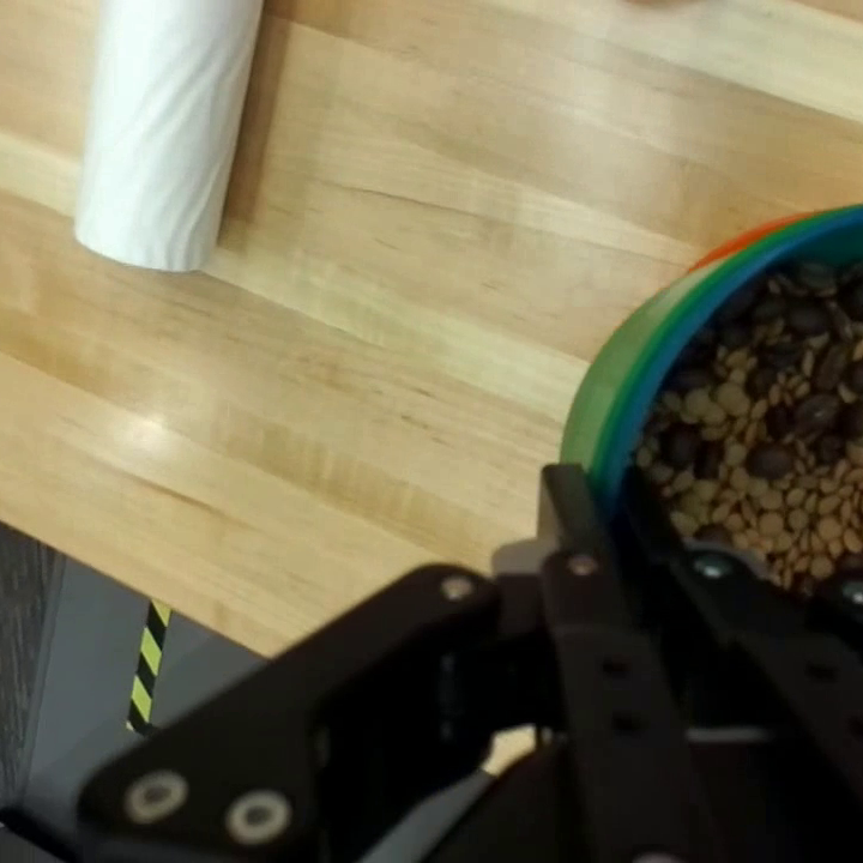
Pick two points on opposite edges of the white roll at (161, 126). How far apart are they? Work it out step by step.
Actual size ≈ 5.1 cm
Opposite edges: (89, 114), (236, 139)
Size in the image = √((236 - 89)² + (139 - 114)²) = 149 px
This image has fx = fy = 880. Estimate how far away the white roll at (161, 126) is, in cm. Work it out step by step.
Depth = focal length · actual size / size in the image = 880 · 5.1 / 149 = 30.1 cm
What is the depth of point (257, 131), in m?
0.341
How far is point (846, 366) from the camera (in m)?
0.203
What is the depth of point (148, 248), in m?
0.321
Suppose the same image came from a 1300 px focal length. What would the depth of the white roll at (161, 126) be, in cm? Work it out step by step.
Depth = focal length · actual size / size in the image = 1300 · 5.1 / 149 = 44.5 cm
